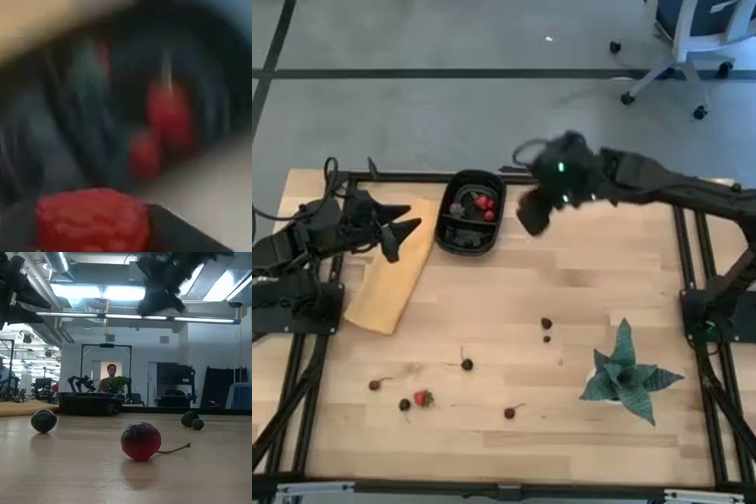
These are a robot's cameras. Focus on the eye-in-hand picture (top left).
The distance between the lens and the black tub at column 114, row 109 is 36.7 cm.
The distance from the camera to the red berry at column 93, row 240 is 9.4 cm.
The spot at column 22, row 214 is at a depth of 9.6 cm.
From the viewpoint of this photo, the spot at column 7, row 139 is 34.4 cm away.
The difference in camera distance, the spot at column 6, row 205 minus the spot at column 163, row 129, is -5.5 cm.
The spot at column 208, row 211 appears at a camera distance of 34.4 cm.
